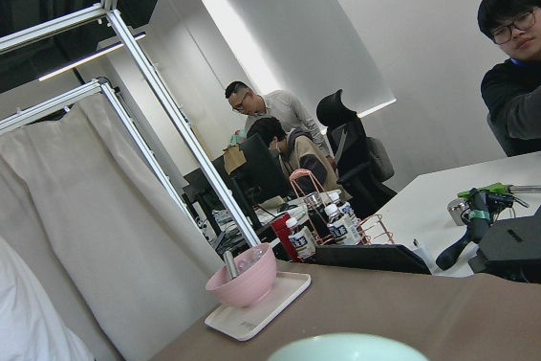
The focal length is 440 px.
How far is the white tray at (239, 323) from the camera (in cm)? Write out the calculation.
Real span ≈ 26.5 cm
Edges: (219, 331), (310, 278)
Apparent span = sqrt((310 - 219)^2 + (331 - 278)^2) = 105 px
Distance from the camera = focal length * real span / apparent span = 440 * 26.5 / 105 = 111.0 cm
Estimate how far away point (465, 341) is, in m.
0.574
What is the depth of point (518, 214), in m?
0.971
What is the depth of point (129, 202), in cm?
179.9
